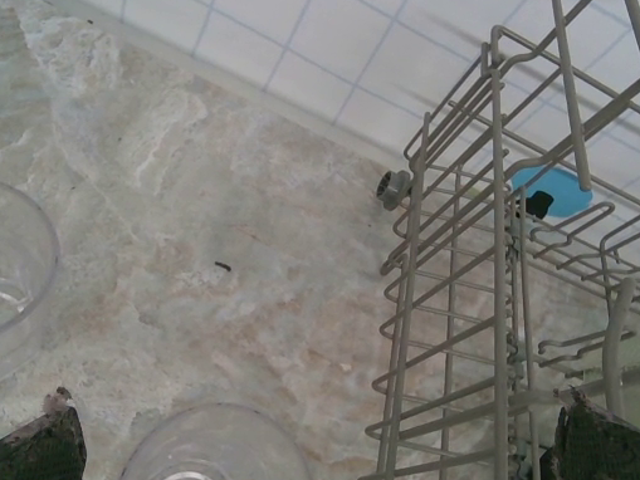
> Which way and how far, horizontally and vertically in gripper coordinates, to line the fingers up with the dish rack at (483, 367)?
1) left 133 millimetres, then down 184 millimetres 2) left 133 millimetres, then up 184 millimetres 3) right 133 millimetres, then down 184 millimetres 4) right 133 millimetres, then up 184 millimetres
3)
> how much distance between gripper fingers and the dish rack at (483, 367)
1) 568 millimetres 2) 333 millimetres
2)
